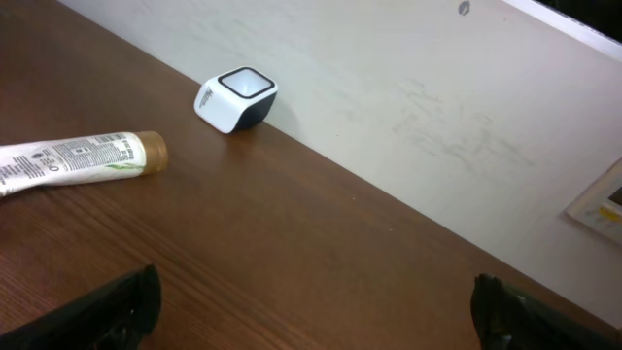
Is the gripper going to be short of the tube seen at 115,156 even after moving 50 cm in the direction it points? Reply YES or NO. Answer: NO.
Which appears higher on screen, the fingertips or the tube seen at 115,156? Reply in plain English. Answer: The tube seen at 115,156 is higher in the picture.
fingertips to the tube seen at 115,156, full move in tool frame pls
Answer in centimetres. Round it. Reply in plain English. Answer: You'd move 19 cm to the left, 4 cm down and 21 cm forward.
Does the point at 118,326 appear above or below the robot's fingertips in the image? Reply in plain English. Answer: In the image, the point at 118,326 is below the robot's fingertips.
